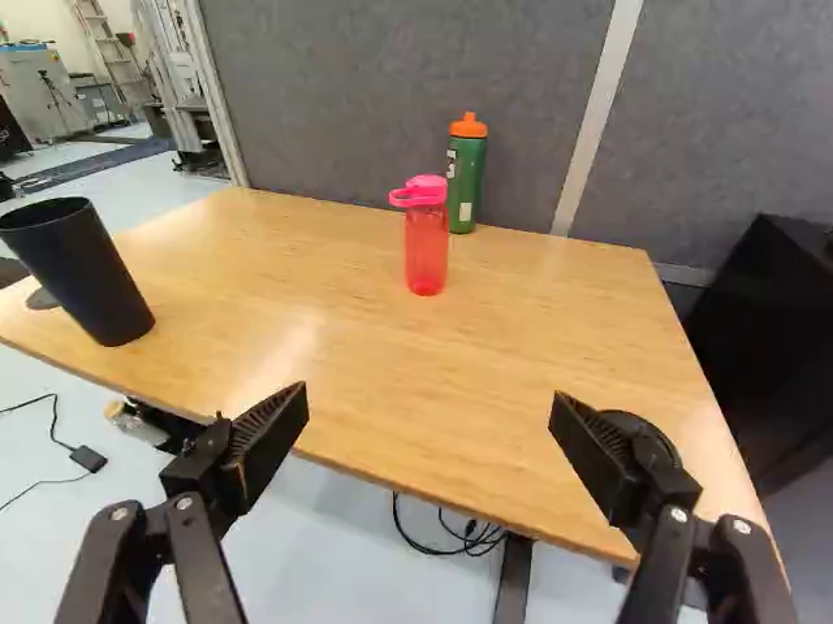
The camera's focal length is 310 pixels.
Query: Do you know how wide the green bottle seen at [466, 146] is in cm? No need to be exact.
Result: 7 cm
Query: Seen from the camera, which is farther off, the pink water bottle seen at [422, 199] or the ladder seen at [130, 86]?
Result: the ladder
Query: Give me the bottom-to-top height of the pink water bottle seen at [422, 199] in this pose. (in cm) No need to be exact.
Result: 17 cm
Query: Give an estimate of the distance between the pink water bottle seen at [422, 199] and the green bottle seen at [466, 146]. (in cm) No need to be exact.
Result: 25 cm
